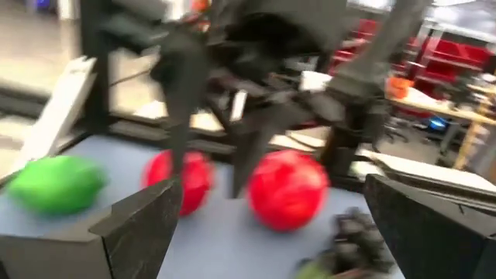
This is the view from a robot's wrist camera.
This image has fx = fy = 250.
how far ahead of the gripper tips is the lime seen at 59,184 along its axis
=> 3.2 inches
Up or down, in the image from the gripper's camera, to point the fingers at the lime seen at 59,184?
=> down
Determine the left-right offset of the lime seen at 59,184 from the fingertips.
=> 6.5 inches to the left
